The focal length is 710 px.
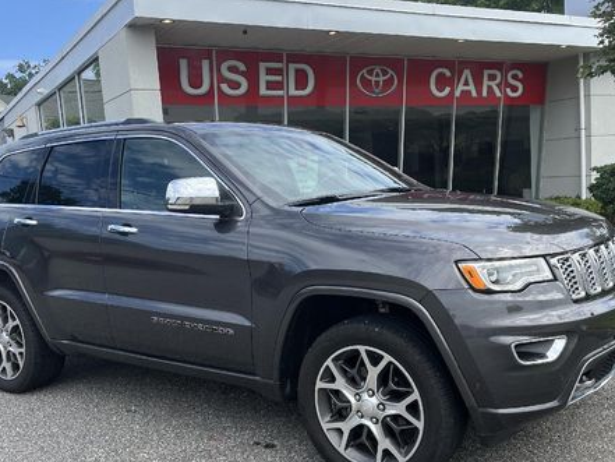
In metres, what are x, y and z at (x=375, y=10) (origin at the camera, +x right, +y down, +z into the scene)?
(1.28, -4.10, 13.35)

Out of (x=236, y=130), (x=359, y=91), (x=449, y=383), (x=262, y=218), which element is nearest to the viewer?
(x=449, y=383)

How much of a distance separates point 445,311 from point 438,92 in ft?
48.8

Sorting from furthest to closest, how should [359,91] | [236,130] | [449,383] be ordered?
[359,91]
[236,130]
[449,383]

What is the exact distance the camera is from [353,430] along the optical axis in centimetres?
343

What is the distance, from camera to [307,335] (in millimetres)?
3653

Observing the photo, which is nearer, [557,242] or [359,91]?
[557,242]

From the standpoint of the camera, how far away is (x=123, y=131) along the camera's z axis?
4534 millimetres

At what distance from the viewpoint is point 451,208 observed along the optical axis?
364 centimetres

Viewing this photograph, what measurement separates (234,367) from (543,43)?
13790 millimetres

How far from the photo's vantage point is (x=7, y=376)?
513 centimetres

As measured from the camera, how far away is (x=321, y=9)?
42.4ft

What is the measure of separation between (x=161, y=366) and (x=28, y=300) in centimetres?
128

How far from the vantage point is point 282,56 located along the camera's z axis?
15355 millimetres

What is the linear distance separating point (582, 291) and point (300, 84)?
13.0m

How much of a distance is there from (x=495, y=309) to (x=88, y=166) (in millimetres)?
2914

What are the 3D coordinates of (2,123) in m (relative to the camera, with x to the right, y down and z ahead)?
(-13.39, -4.69, 31.72)

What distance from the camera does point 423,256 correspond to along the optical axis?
3.11 meters

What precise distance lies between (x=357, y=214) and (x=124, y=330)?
66.0 inches

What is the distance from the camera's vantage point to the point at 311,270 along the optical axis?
338 centimetres

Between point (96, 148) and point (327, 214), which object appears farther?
point (96, 148)

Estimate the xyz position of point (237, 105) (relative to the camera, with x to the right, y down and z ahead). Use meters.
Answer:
(-1.46, -2.64, 15.10)

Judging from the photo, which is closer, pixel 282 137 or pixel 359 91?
pixel 282 137
